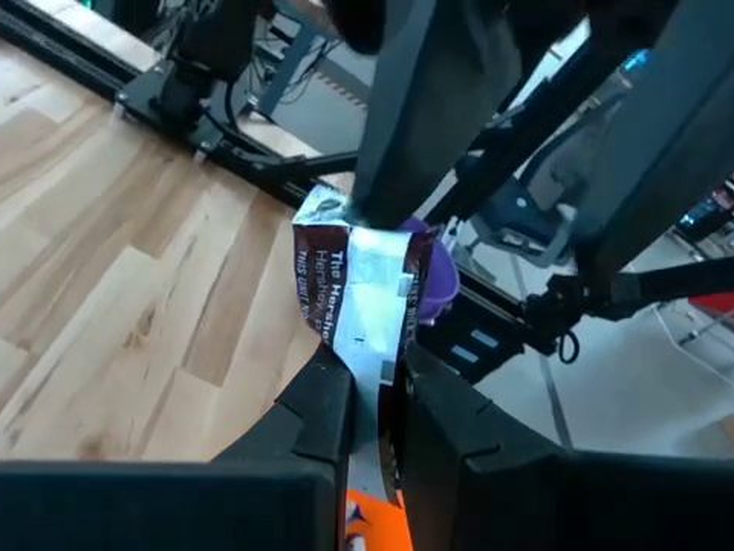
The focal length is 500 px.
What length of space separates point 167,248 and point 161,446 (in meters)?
0.20

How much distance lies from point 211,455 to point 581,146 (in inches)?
94.21

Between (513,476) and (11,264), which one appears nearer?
(513,476)

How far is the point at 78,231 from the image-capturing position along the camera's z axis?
0.43 metres

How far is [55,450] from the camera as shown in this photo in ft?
1.01

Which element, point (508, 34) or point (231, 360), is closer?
point (508, 34)

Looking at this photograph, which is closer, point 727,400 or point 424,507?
point 424,507

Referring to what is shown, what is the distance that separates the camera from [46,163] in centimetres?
45.9

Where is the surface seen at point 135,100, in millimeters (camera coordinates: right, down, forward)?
(-278, -210, 570)

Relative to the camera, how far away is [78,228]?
0.43 meters

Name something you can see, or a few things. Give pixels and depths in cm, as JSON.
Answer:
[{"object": "candy", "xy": [358, 291], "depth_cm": 9.1}]

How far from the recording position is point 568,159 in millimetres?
2415

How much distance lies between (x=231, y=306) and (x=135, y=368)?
0.400 ft

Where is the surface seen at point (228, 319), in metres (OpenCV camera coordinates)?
(-0.134, 0.042, 0.468)

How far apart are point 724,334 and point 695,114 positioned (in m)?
5.67

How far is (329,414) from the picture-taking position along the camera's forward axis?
0.07 meters

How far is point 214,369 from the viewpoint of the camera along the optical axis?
16.63 inches

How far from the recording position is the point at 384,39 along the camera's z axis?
10.3 cm
